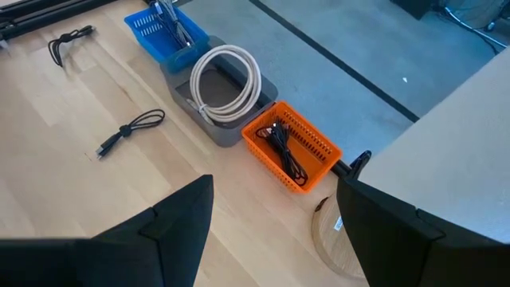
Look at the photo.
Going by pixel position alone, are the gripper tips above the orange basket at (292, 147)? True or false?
False.
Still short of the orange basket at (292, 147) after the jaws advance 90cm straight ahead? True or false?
False.
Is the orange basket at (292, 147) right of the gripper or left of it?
Right.
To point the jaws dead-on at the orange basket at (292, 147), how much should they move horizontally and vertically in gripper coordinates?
6.5cm to the right, 13.4cm down.
